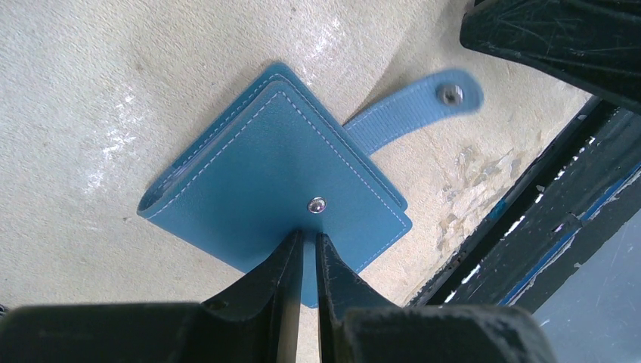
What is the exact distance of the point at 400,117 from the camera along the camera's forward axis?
0.489 ft

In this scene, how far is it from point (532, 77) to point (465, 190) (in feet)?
0.227

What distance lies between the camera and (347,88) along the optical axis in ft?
0.447

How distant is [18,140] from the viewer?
0.349 ft

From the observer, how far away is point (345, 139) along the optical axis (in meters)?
0.139

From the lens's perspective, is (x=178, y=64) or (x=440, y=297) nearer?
(x=178, y=64)

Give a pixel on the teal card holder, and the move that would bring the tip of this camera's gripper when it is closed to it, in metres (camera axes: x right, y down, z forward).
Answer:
[264, 159], offset (-0.014, -0.034, -0.028)

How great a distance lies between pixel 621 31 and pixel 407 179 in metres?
0.098

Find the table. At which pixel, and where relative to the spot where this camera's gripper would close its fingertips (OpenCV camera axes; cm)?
[76, 91], offset (-7.4, -5.5, -4.3)

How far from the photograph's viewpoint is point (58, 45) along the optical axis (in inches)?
3.86

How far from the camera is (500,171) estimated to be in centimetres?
19.5

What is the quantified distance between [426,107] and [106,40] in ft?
0.415

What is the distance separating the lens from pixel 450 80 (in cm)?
14.9

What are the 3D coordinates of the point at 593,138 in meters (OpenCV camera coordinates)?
(0.170, -0.029, 0.204)

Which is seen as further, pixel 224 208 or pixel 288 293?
pixel 224 208

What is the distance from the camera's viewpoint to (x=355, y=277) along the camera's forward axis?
9.1cm

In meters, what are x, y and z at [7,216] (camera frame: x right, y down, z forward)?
(-0.115, 0.012, 0.116)

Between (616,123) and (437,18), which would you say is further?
(616,123)

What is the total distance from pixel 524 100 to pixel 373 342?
0.607 feet
